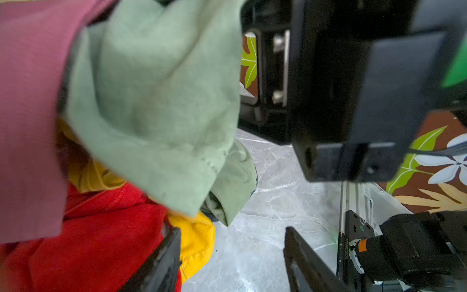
Please tell me the depth of the mustard-yellow soft fabric cloth at (197,235) as seen from the camera.
Answer:
20.3 centimetres.
The mustard-yellow soft fabric cloth at (197,235) — left of the gripper or not? Yes or no?
Answer:
Yes.
